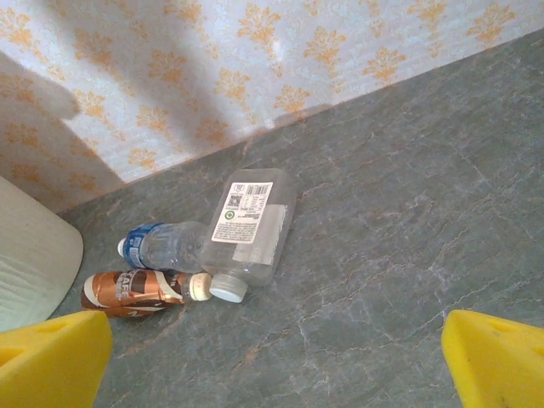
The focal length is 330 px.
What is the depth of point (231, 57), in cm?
45.9
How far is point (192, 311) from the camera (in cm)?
41.0
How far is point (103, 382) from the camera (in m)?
0.401
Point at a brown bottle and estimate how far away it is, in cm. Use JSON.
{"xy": [138, 292], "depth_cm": 39.4}
